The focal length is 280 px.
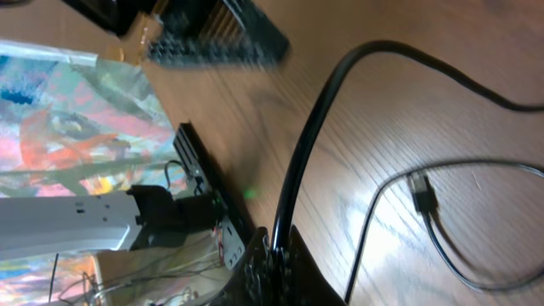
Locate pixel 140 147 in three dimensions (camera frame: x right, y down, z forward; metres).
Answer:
(-0.494, -0.017, 1.056)

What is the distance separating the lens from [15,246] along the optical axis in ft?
0.865

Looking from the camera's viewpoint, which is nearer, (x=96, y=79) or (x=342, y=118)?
(x=342, y=118)

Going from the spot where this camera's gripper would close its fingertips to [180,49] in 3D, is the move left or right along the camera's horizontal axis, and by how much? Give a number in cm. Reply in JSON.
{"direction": "left", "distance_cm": 4.8}

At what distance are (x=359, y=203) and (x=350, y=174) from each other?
3.3 cm

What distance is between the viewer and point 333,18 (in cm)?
31.3

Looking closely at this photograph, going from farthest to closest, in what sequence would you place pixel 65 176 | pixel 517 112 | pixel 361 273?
pixel 65 176
pixel 361 273
pixel 517 112

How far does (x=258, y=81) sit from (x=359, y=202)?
22.6 cm

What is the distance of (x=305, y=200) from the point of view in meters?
0.359

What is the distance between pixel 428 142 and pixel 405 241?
9.9 cm

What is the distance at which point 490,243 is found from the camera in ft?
0.721

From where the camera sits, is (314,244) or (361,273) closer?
(361,273)

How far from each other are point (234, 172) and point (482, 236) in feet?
1.124

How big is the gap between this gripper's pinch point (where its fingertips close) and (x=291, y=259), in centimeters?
2.6

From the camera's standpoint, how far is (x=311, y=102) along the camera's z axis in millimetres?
343

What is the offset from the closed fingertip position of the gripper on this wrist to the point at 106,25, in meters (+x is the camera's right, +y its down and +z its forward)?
(-0.088, -0.103, 0.053)

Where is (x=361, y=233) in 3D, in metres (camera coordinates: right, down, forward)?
(0.102, 0.090, 0.303)

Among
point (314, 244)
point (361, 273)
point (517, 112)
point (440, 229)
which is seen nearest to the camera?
point (517, 112)

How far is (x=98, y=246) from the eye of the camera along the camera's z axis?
1.068 ft

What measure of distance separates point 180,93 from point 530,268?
59.6cm

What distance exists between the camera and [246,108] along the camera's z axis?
17.23 inches

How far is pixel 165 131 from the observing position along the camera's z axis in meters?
1.063

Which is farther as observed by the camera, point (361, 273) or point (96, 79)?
point (96, 79)

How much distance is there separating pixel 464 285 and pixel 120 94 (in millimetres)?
953

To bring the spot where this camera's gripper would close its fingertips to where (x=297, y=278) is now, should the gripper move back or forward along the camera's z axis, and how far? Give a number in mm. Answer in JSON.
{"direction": "back", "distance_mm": 33}

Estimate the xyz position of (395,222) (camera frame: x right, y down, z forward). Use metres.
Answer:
(0.126, 0.071, 0.275)

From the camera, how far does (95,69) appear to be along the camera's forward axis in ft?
2.579
